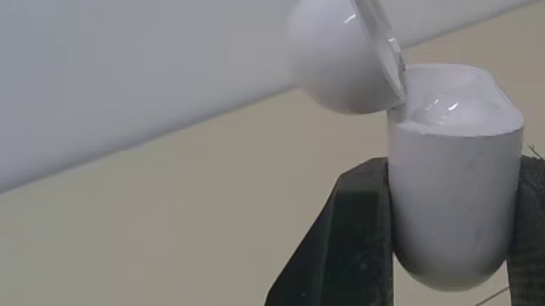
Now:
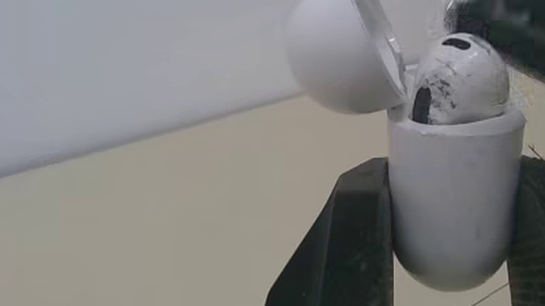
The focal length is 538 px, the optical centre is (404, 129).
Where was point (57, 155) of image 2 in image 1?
[223, 111]
